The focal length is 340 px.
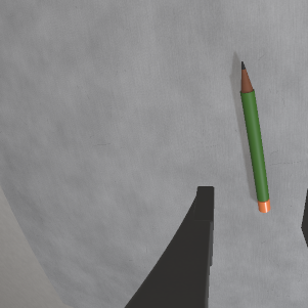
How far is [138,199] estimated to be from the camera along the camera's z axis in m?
0.304

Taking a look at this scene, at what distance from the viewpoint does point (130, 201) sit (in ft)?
1.022

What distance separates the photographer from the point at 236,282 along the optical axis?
307 millimetres

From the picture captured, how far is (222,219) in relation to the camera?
271 mm

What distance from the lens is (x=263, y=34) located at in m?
0.183

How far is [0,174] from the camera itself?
0.406 meters

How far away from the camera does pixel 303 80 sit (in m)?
0.185

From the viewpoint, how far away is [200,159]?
9.84 inches

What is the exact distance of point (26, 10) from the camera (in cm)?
25.7
